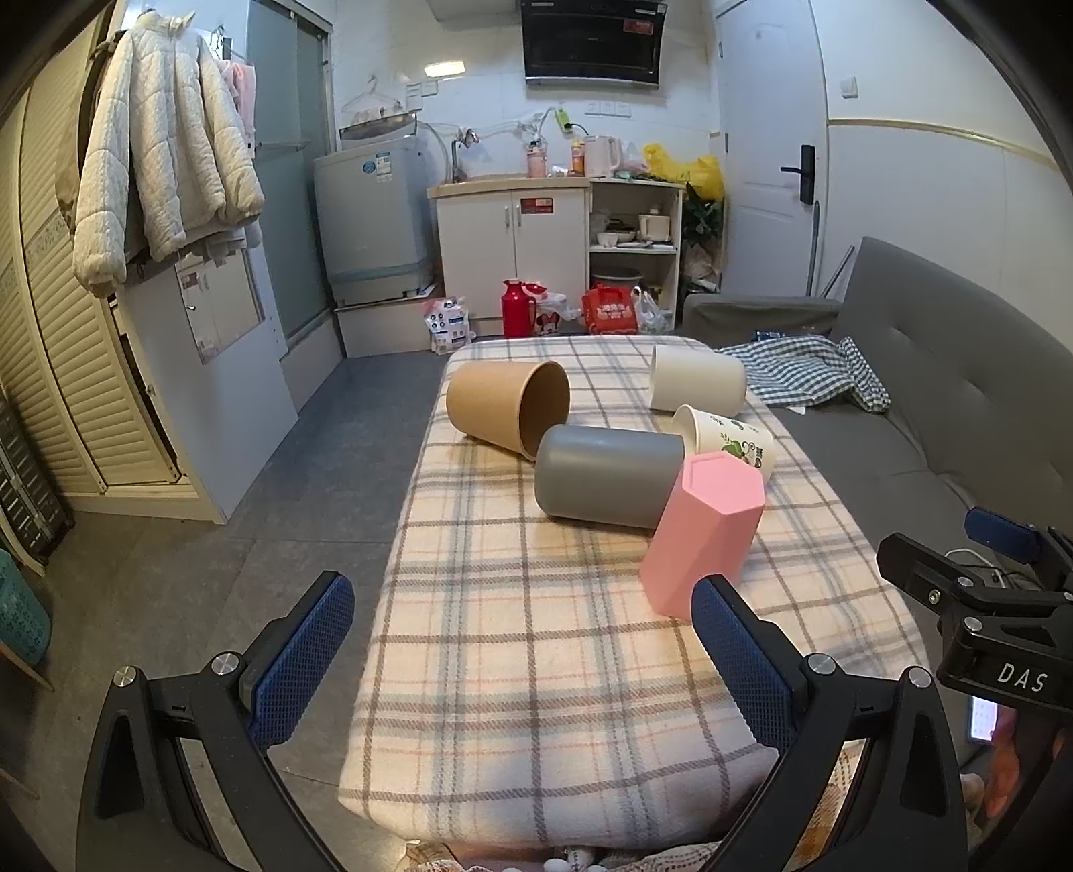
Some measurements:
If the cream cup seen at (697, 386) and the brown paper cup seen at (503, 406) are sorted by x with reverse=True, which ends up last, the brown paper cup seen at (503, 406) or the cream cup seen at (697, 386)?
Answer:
the brown paper cup
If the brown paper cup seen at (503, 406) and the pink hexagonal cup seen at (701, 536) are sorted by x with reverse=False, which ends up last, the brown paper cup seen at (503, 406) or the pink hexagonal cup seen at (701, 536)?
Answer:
the pink hexagonal cup
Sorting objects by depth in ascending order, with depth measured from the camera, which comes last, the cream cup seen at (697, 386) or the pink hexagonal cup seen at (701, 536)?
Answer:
the cream cup
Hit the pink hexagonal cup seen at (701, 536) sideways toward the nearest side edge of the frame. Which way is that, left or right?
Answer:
right
